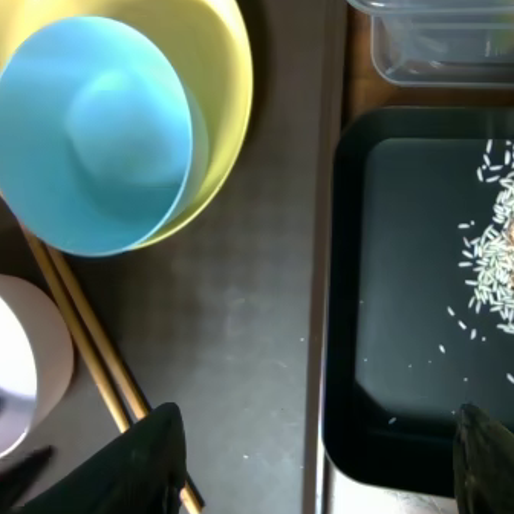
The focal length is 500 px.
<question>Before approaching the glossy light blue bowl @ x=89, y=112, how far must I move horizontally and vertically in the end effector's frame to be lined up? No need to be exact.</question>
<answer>It's 137 mm left and 31 mm up.</answer>
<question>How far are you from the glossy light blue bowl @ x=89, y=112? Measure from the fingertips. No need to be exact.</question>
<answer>Around 276 mm, I'd say.</answer>
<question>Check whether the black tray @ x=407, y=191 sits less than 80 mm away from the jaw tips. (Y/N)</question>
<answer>N</answer>
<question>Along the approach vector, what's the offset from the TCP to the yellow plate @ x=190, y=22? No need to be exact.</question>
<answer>Approximately 238 mm.</answer>
